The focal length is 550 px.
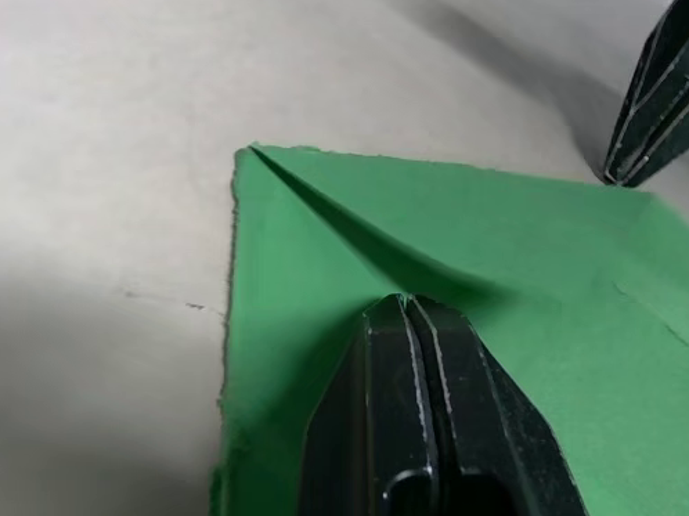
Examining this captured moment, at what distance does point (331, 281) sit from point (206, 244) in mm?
23

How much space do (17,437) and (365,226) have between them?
0.214 feet

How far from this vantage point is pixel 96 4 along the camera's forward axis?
0.120 m

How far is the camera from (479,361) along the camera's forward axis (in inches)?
2.70

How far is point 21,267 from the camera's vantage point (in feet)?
0.277

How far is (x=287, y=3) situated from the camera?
14.1 centimetres

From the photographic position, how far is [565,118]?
0.152 meters

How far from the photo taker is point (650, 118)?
130 mm

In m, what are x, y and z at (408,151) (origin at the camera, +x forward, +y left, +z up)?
(0.124, -0.015, 0.024)

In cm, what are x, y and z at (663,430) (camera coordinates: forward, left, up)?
(10.0, -6.1, -3.3)

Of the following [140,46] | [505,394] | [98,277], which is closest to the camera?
[505,394]

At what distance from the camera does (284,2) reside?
0.462 feet

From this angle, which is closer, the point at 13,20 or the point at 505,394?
the point at 505,394

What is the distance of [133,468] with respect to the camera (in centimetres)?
7.4

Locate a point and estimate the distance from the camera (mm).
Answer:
[252,158], 109 mm

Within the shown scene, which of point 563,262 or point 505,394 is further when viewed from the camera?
point 563,262

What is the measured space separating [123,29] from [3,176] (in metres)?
0.045

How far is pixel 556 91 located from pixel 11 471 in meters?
0.156
